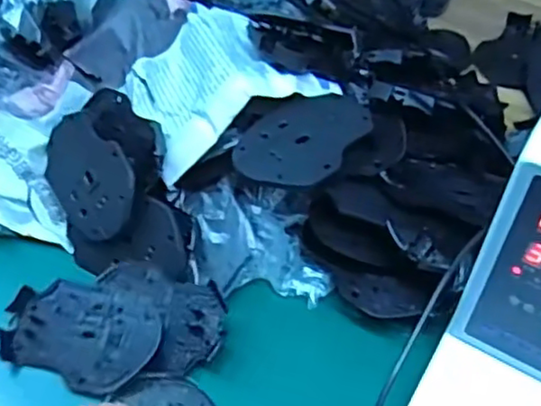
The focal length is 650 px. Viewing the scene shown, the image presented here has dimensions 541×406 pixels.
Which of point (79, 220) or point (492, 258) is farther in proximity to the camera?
point (79, 220)

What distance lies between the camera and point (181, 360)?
1.524ft

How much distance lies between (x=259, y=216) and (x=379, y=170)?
0.10 metres

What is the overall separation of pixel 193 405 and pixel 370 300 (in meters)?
0.15

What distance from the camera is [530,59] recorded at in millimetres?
652

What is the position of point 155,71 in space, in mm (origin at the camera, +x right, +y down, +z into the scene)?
(-93, -106, 528)

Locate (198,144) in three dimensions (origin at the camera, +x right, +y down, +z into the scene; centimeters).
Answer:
(-5.5, -4.4, 49.8)

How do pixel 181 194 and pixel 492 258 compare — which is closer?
pixel 492 258

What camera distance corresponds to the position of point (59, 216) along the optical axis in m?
0.55

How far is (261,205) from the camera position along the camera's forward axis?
20.10 inches

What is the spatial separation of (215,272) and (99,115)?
164mm

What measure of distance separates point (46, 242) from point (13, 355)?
11.2cm

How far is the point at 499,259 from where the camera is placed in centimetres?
38.4

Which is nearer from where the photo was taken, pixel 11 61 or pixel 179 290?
pixel 179 290

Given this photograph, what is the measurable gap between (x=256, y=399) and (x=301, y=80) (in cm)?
24.2

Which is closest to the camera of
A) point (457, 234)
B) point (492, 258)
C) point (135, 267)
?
point (492, 258)

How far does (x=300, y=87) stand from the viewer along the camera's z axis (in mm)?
501

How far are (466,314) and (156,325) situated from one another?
8.53 inches

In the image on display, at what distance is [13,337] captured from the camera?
481 millimetres

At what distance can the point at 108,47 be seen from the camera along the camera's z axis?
548 millimetres

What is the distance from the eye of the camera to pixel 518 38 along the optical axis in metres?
0.69

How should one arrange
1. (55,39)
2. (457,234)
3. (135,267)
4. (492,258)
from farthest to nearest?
(55,39) → (135,267) → (457,234) → (492,258)

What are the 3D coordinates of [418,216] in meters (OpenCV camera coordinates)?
(0.107, 0.009, 0.468)
